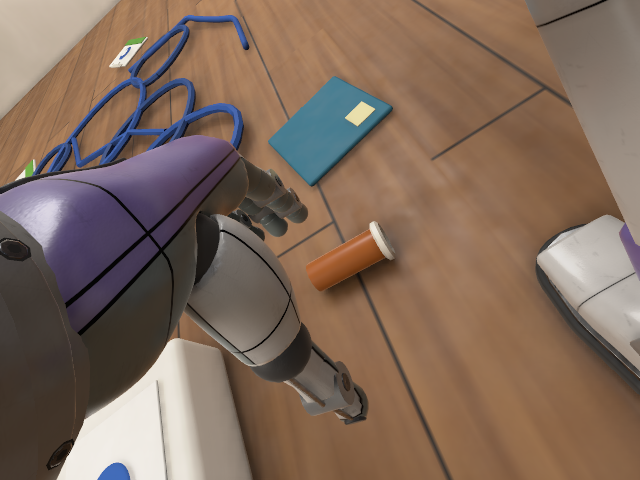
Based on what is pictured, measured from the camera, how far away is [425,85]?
1.509 feet

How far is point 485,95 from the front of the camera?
0.40m

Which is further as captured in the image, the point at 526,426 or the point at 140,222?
the point at 526,426

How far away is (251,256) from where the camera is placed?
0.299ft

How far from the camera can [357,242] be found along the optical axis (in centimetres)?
35.7

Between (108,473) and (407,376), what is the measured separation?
30.2cm

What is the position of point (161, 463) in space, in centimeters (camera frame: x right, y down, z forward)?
(-14.2, 20.0, 29.9)

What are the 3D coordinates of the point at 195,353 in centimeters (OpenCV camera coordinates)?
(-14.1, 12.9, 37.8)

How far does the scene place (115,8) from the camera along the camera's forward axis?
2031 millimetres

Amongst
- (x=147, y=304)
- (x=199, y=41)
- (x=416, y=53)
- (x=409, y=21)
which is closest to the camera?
(x=147, y=304)

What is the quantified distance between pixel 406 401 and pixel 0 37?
118.80 inches

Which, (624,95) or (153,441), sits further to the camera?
(153,441)

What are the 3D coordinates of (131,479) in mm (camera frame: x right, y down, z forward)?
(-174, 221, 308)

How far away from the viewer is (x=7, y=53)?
211.0 centimetres

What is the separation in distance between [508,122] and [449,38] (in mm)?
191

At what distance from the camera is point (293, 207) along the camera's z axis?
19.9 centimetres

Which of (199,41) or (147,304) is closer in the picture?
(147,304)

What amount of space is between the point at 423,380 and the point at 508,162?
239 millimetres

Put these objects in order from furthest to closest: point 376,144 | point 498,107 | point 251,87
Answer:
point 251,87 → point 376,144 → point 498,107

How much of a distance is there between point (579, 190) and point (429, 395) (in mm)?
231

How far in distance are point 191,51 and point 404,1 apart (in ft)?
2.29

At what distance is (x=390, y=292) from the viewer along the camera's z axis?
0.35 m

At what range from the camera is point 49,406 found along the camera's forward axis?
0.04m
